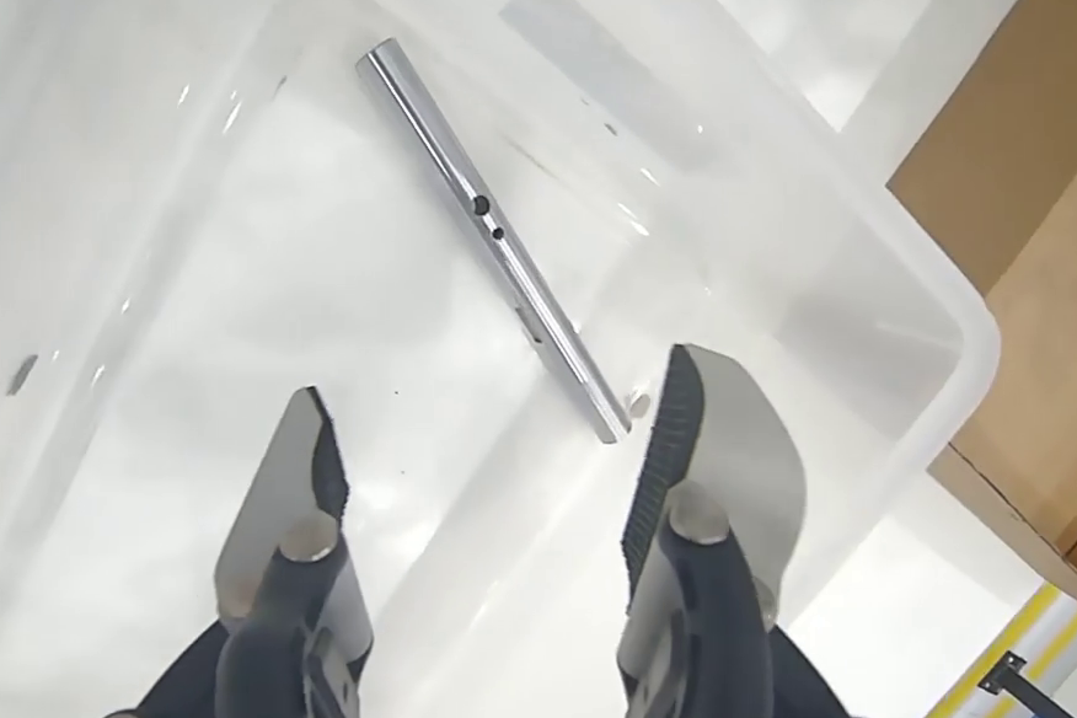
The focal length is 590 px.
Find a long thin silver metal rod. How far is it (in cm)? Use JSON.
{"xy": [387, 73], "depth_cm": 17.6}
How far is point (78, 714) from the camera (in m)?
0.222
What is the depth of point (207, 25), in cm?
16.0
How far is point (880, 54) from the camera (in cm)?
22.4
